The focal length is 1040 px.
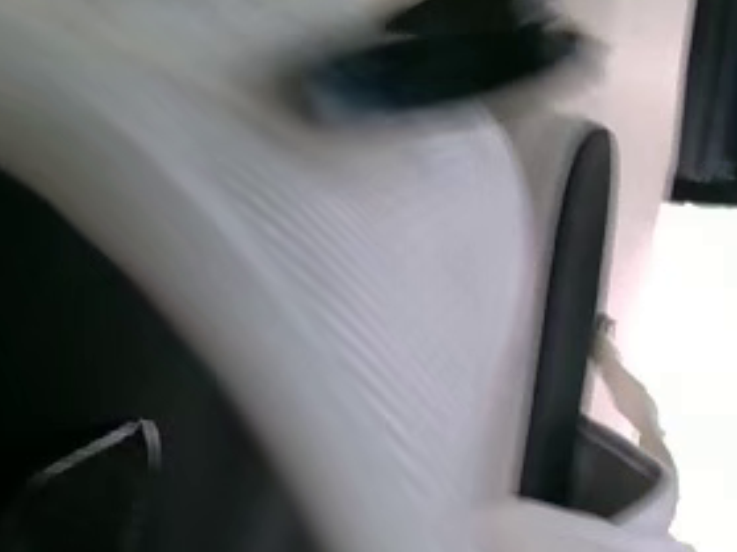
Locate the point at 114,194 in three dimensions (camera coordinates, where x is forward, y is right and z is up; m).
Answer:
(0.078, -0.019, 0.006)

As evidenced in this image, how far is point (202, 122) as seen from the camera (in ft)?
0.29

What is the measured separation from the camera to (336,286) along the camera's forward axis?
0.310 ft

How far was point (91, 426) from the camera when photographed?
99mm

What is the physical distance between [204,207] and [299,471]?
0.081 ft

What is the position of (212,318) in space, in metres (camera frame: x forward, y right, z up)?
(0.080, -0.012, -0.003)

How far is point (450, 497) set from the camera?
101 millimetres

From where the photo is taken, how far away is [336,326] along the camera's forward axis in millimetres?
93

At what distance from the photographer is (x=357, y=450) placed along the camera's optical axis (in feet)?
0.30

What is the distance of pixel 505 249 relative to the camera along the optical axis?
14.9 centimetres

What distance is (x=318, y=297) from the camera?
0.298 ft

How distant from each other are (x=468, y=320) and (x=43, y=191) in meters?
0.06

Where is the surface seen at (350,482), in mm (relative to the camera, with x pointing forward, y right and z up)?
(91, -2, -18)

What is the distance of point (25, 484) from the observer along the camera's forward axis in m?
0.09
